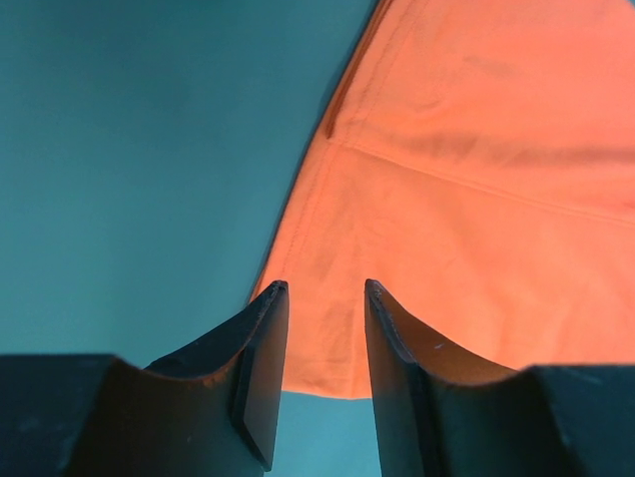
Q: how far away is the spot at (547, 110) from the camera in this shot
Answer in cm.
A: 24.3
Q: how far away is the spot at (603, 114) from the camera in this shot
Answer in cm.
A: 25.7
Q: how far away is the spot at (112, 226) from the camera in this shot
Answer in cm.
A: 20.5
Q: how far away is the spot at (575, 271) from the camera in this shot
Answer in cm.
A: 32.4
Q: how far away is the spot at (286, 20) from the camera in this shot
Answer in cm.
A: 18.4
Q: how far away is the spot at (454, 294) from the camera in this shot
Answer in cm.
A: 29.5
